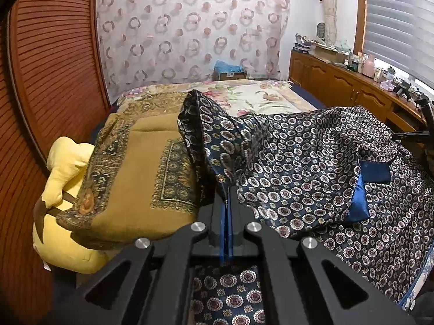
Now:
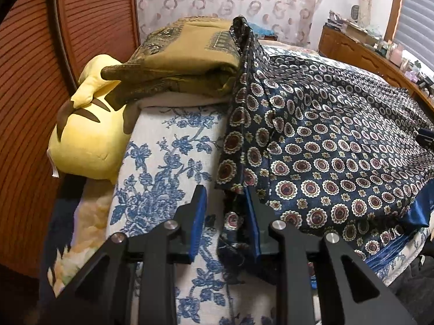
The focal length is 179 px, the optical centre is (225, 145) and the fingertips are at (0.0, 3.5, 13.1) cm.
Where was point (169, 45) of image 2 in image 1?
[115, 179]
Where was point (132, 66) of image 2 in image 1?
[83, 228]
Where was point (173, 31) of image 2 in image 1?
[118, 145]
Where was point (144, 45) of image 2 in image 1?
[91, 172]
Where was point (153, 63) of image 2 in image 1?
[101, 231]
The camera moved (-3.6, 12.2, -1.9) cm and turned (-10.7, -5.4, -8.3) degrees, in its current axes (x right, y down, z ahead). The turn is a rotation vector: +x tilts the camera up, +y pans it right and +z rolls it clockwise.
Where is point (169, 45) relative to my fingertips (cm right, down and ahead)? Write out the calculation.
Same point in image 1: (115, 179)
Lens distortion: too large to triangulate
Depth by eye ≈ 19.7 cm
Right of the camera ≈ -7.3 cm
Down from the camera ≈ -12.9 cm
Offset = (right, down, depth) − fingertips = (-7.3, -12.9, 19.7) − (0.0, 3.5, 13.1) = (-7.3, -16.4, 6.6) cm
Would closing now pinch that exact spot? no
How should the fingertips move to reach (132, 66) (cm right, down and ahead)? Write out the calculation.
Same point in image 1: (83, 228)
Lens distortion: too large to triangulate
Depth by eye ≈ 16.2 cm
Right of the camera ≈ -10.2 cm
Down from the camera ≈ -8.6 cm
Offset = (right, down, depth) − fingertips = (-10.2, -8.6, 16.2) − (0.0, 3.5, 13.1) = (-10.2, -12.1, 3.1) cm
Would closing now pinch that exact spot? no
